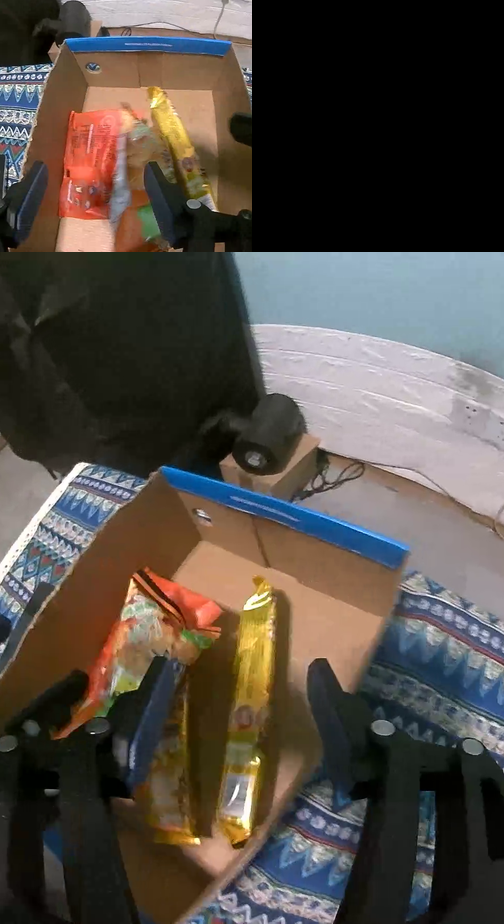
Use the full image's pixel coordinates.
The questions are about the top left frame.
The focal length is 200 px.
<question>whats closer to the camera the long yellow packet at (180, 147) or the blurred orange-and-green noodle packet at (131, 206)
a) the long yellow packet b) the blurred orange-and-green noodle packet</question>
<answer>b</answer>
<question>Which is farther from the spot the photo was taken from, point (141, 27) or the orange packet at (89, 154)?
a) point (141, 27) b) the orange packet at (89, 154)</question>
<answer>a</answer>
<question>distance from camera to point (181, 64)?
a) 27 centimeters b) 13 centimeters</question>
<answer>a</answer>
<question>what depth is point (104, 183) at
a) 31 centimeters b) 22 centimeters c) 60 centimeters d) 43 centimeters</question>
<answer>b</answer>
<question>Taking point (62, 24) as the reference, how far behind it is point (201, 34) in depth?
a) 19 centimeters b) 12 centimeters</question>
<answer>a</answer>
<question>How far does the blurred orange-and-green noodle packet at (131, 206) sit from the orange packet at (89, 154)?
a) 2 centimeters b) 4 centimeters c) 9 centimeters</question>
<answer>c</answer>
<question>Let me know how far beyond point (136, 216) point (49, 214) sits along the viewing direction.
a) 6 centimeters b) 4 centimeters</question>
<answer>b</answer>
